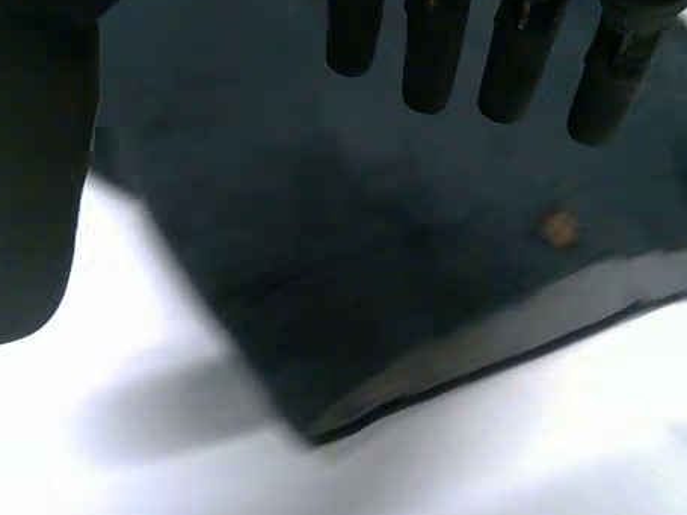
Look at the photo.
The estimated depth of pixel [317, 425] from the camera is 8.5 in.
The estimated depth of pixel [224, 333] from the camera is 9.0 in.
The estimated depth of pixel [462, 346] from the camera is 9.7 in.
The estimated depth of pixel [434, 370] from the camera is 9.4 in.
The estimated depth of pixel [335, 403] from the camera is 8.7 in.
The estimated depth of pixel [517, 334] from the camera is 10.1 in.
